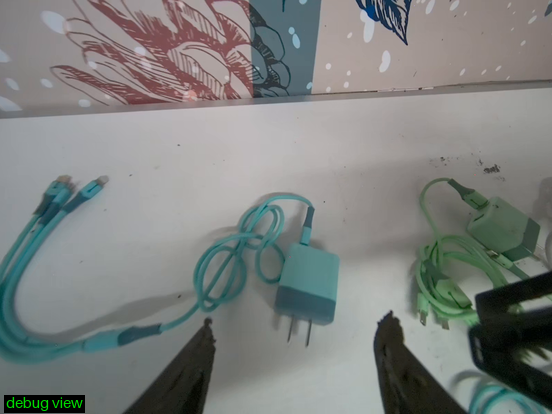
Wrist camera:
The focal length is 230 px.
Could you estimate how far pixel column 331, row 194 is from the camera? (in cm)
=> 23.4
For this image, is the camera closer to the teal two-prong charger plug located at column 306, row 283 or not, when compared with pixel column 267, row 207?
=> Yes
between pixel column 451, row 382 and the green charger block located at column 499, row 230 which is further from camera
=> green charger block located at column 499, row 230
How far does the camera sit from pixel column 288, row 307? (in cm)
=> 15.7
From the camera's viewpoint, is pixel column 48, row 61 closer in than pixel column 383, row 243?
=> No
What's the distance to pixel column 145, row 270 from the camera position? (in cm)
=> 18.8
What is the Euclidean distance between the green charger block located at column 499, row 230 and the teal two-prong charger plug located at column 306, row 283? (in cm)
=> 18.5
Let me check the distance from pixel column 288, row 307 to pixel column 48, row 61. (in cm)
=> 34.4
